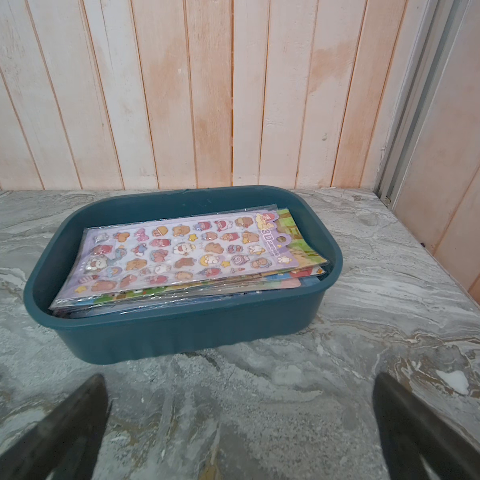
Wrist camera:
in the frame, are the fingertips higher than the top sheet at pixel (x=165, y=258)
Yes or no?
No

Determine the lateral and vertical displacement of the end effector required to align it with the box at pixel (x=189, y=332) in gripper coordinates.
4.3 centimeters left, 7.2 centimeters down

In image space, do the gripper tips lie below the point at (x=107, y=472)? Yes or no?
No

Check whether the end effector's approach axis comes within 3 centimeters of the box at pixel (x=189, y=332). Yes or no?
No

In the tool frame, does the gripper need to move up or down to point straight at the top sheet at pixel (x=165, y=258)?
Down

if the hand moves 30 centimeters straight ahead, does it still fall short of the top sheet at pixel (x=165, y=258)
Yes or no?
No

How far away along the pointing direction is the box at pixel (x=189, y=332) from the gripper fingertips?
About 9.8 centimeters

